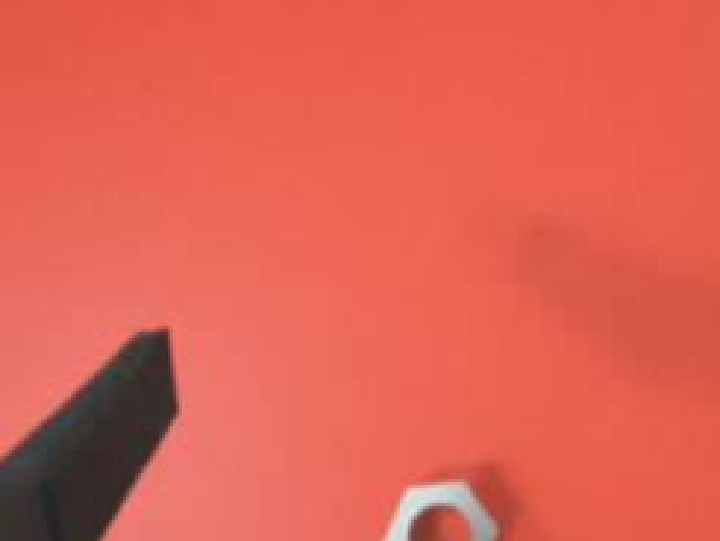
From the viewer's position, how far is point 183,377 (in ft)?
0.834

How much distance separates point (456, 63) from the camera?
0.272m

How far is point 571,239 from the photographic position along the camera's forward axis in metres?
0.249

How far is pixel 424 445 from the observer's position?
0.783 ft

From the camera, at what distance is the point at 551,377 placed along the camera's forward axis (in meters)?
0.239

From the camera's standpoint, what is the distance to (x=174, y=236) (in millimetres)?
267

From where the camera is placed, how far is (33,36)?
0.296 meters

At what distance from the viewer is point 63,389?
25.8cm
